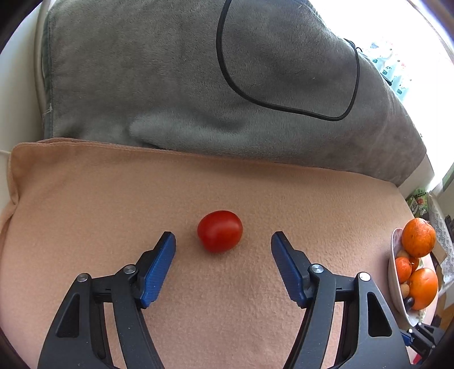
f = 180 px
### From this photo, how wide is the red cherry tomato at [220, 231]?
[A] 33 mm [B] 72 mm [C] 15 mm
A

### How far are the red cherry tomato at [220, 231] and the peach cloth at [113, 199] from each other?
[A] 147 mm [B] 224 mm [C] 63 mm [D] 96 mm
D

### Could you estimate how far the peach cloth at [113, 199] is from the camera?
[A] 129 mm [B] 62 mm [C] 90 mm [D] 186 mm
A

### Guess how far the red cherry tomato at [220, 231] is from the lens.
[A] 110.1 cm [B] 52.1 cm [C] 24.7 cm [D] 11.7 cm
D

